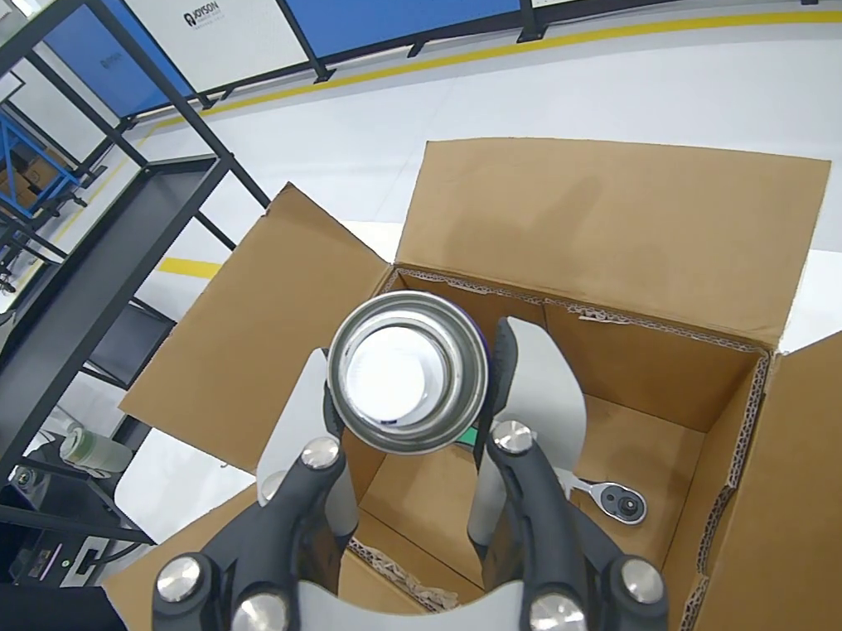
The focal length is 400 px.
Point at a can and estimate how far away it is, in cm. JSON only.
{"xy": [405, 359], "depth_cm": 9.1}
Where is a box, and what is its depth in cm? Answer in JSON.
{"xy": [807, 489], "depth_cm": 18.3}
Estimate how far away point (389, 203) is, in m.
1.73
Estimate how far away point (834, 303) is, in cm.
37.3
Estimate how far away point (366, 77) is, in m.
2.49
